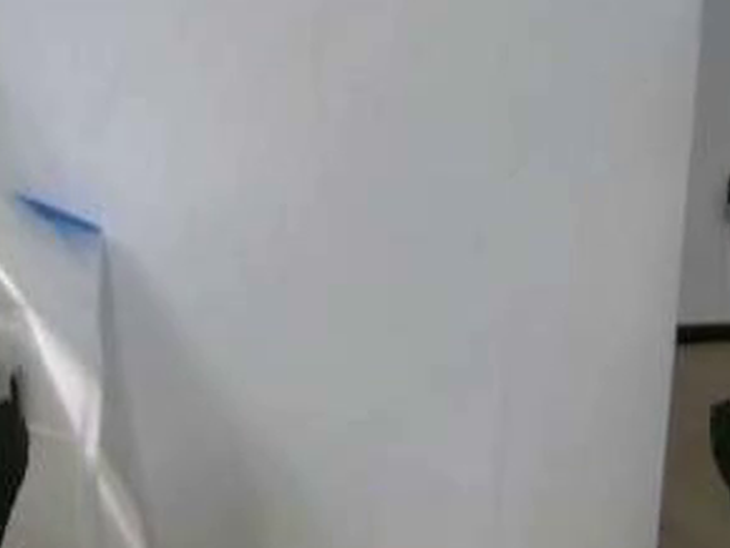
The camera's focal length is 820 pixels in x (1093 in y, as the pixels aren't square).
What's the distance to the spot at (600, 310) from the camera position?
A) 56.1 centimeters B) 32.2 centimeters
A) 56.1 centimeters
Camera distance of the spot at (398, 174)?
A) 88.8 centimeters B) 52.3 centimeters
B) 52.3 centimeters
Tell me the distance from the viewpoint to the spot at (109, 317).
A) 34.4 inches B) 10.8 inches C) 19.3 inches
C) 19.3 inches
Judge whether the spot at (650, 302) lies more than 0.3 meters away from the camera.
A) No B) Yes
B) Yes
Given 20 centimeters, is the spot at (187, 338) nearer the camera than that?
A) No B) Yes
A) No
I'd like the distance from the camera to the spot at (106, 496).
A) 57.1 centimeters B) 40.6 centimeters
B) 40.6 centimeters
